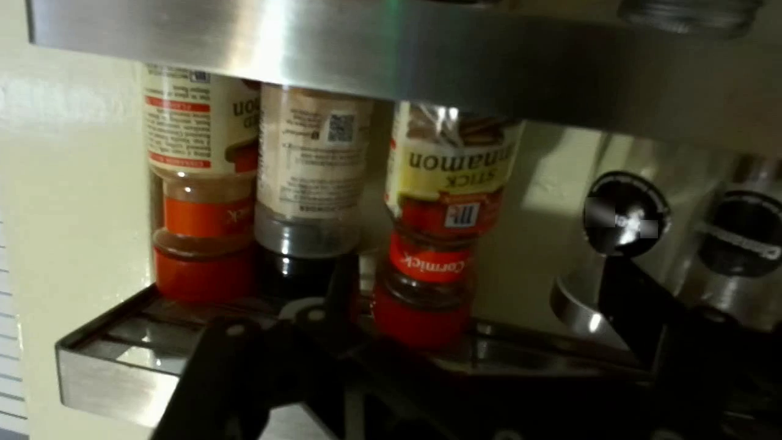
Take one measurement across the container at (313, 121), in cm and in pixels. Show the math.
Physical size ≈ 3.9 cm
Opposite edges: (259, 168), (363, 179)
Size in the image = √((363 - 259)² + (179 - 168)²) = 105 px
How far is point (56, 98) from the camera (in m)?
0.210
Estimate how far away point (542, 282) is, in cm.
21.1
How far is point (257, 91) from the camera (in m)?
0.163
